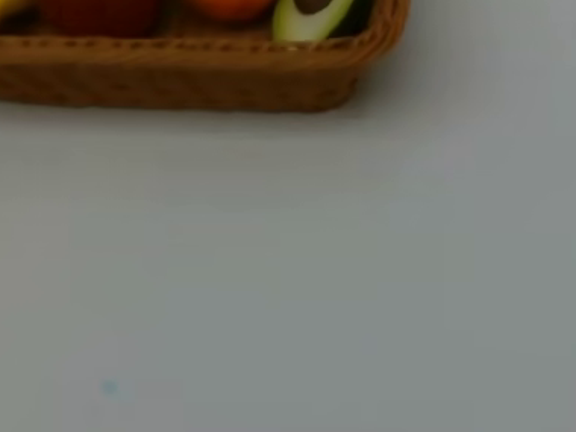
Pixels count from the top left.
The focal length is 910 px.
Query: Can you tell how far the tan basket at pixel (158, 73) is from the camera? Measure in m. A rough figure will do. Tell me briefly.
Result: 0.51m, roughly.
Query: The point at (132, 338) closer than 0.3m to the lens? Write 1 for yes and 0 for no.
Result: 0
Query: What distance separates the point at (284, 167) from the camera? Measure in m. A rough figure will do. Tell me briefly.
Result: Depth: 0.52m.
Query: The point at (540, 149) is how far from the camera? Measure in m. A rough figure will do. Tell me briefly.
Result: That's 0.52m.
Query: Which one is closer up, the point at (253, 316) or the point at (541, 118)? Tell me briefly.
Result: The point at (253, 316), I think.
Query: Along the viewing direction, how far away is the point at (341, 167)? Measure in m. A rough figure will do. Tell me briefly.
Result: Its depth is about 0.52m.
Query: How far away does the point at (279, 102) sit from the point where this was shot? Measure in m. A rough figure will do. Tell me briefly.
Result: Estimated at 0.54m.
